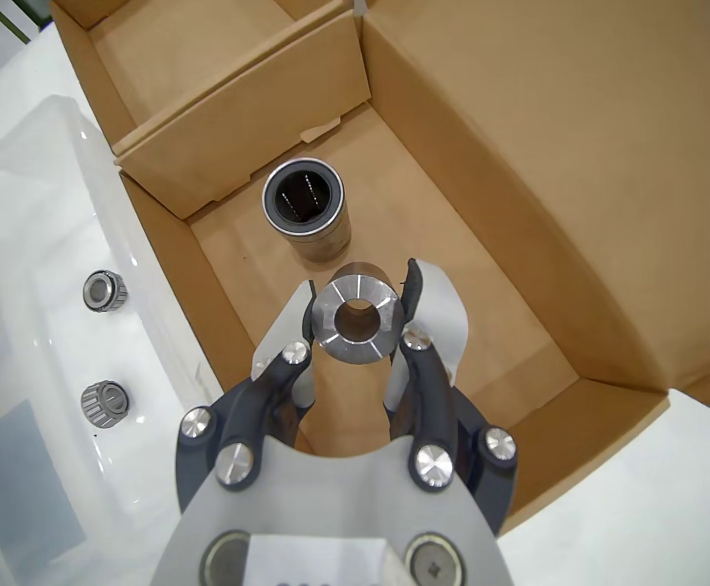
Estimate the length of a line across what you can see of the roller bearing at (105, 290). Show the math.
True size ≈ 3.7 cm
Edge pixels: (105, 270), (105, 312)
Size in pixels = 312 − 270 = 42 px
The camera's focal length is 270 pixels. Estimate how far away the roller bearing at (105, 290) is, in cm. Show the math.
Depth = focal length × true size / size in pixels = 270 × 3.7 / 42 = 23.8 cm
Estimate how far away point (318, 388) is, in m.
0.20
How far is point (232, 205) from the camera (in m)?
0.23
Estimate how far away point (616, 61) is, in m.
0.11
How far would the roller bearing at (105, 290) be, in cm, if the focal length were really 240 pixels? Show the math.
Depth = focal length × true size / size in pixels = 240 × 3.7 / 42 = 21.1 cm
